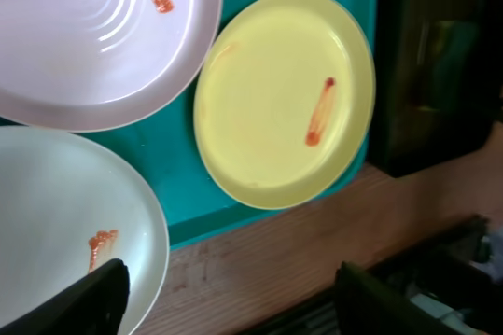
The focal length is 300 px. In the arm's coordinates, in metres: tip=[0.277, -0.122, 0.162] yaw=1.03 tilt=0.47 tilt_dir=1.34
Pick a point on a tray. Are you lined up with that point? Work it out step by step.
Tray: pixel (152, 143)
Going straight down, the gripper lands at: (138, 150)
Error right in the image ≈ 0.011 m
Error up in the image ≈ 0.004 m
Image right, in the arm's axes = (cos(yaw), sin(yaw)) = (cos(1.03), sin(1.03)) = (0.515, 0.857)
Image up, in the arm's axes = (-sin(yaw), cos(yaw)) = (-0.857, 0.515)
Move = error right × image right + error up × image up = 0.011 × (0.515, 0.857) + 0.004 × (-0.857, 0.515) = (0.002, 0.011) m
New position = tip + move = (0.277, -0.122) + (0.002, 0.011) = (0.279, -0.111) m
Distance to move = √(0.002² + 0.011²) = 0.011 m
Lined up (within 0.02 m)? 0.011 < 0.02, so yes
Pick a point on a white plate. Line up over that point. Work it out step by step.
White plate: pixel (34, 188)
Going straight down, the gripper lands at: (138, 150)
Error right in the image ≈ -0.073 m
Error up in the image ≈ -0.020 m
Image right, in the arm's axes = (cos(yaw), sin(yaw)) = (cos(1.03), sin(1.03)) = (0.515, 0.857)
Image up, in the arm's axes = (-sin(yaw), cos(yaw)) = (-0.857, 0.515)
Move = error right × image right + error up × image up = -0.073 × (0.515, 0.857) + (-0.020) × (-0.857, 0.515) = (-0.020, -0.073) m
New position = tip + move = (0.277, -0.122) + (-0.020, -0.073) = (0.257, -0.195) m
Distance to move = √((-0.020)² + (-0.073)²) = 0.076 m
Lined up before the move (within 0.02 m)? 0.076 ≥ 0.02, so no
